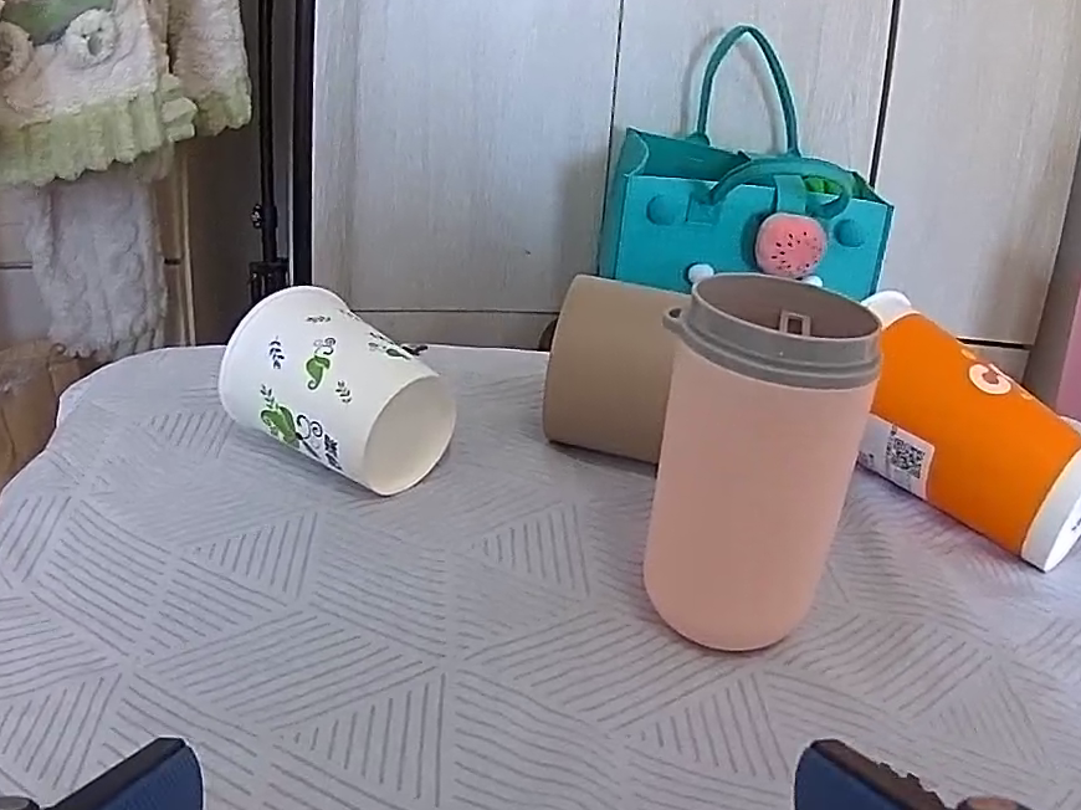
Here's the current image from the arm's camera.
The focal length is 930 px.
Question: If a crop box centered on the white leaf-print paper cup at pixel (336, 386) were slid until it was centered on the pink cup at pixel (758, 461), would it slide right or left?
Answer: right

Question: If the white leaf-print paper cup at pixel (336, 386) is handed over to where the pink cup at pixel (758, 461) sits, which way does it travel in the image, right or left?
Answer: right

